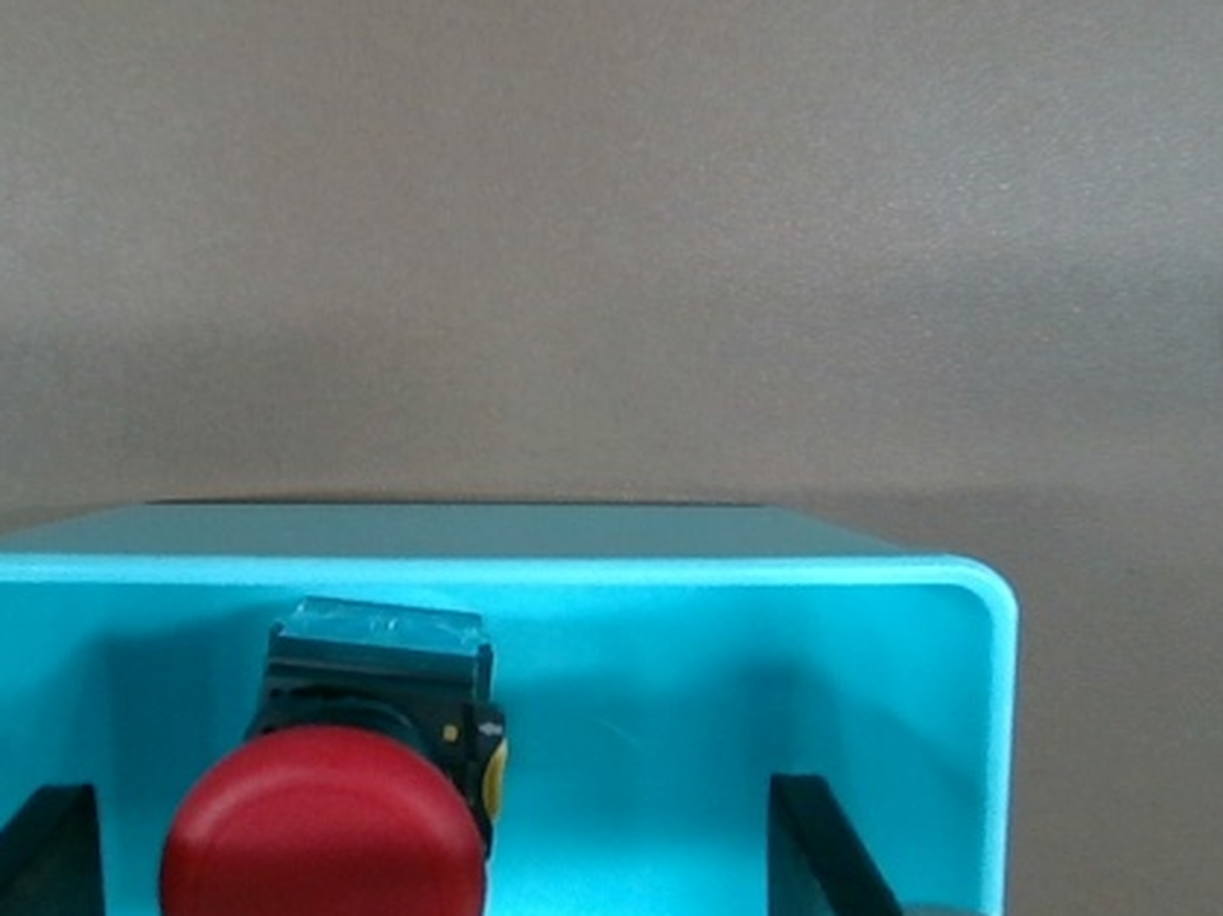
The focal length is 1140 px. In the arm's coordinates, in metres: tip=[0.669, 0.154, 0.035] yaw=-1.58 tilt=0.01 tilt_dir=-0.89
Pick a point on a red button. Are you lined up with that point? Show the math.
Red button: pixel (322, 853)
Going straight down, the gripper lands at: (440, 804)
Gap right in the image ≈ -0.013 m
Gap up in the image ≈ 0.006 m (as if seen from straight overhead; perspective puts the point's pixel below the landing spot)
Image right, in the arm's axes = (cos(yaw), sin(yaw)) = (cos(-1.58), sin(-1.58)) = (-0.009, -1.000)
Image up, in the arm's axes = (-sin(yaw), cos(yaw)) = (1.000, -0.009)
Move = gap right × image right + gap up × image up = -0.013 × (-0.009, -1.000) + 0.006 × (1.000, -0.009) = (0.006, 0.013) m
Goal = tip + move = (0.669, 0.154) + (0.006, 0.013) = (0.675, 0.167) m
Distance to move = √(0.006² + 0.013²) = 0.014 m
Lined up (within 0.02 m)? 0.014 < 0.02, so yes
